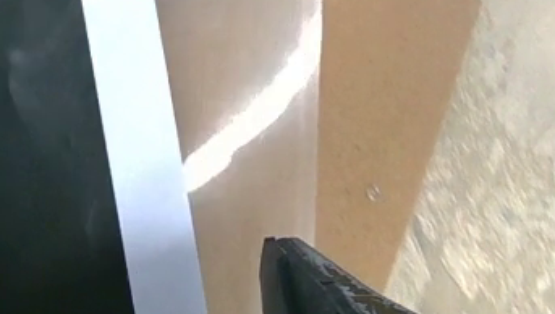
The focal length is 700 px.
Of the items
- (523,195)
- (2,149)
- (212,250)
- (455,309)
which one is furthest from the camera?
(523,195)

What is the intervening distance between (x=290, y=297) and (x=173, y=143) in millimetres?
59

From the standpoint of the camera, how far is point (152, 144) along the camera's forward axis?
178 millimetres

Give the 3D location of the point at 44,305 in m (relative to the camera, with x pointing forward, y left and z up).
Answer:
(0.153, 0.053, -0.034)

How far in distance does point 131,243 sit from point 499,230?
0.402 feet

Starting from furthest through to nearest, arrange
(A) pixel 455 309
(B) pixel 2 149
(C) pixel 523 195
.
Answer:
(C) pixel 523 195 → (A) pixel 455 309 → (B) pixel 2 149

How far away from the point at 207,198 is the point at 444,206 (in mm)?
81

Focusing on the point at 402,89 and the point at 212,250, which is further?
the point at 402,89

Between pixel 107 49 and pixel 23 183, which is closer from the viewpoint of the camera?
pixel 23 183

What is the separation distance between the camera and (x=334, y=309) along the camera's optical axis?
0.11 metres

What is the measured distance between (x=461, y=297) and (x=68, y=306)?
11.9 centimetres

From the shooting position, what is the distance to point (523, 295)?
9.07 inches

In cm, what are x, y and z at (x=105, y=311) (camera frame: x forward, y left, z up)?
(15.9, 4.0, -3.6)

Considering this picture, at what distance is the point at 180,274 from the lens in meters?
0.17

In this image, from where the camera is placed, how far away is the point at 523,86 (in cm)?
26.1

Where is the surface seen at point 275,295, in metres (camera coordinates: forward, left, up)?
(0.151, 0.001, -0.029)

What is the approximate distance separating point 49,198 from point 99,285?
0.02 metres

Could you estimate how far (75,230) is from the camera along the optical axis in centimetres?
16.1

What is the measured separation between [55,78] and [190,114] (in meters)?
0.04

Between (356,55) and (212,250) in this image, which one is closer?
(212,250)

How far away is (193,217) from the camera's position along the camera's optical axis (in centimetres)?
17.7

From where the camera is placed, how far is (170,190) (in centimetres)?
17.6

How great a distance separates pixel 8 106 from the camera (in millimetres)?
162
